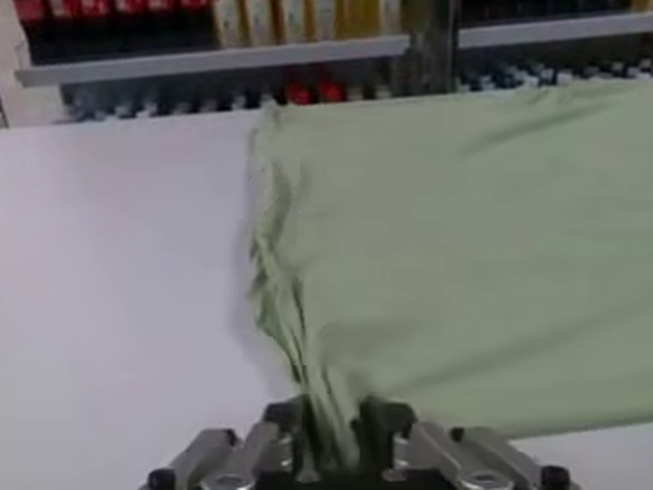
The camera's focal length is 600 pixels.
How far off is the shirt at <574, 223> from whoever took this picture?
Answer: 33.1 centimeters
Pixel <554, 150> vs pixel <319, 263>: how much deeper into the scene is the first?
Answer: 11.4 centimeters
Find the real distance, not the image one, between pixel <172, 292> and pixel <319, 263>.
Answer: 7.5 centimeters
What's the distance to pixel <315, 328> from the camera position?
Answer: 25.9 centimeters
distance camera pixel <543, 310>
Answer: 26.8 centimeters
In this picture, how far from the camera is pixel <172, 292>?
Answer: 29.3 centimeters
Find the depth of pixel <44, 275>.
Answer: 31.3 centimeters
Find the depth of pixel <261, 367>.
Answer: 24.2 centimeters
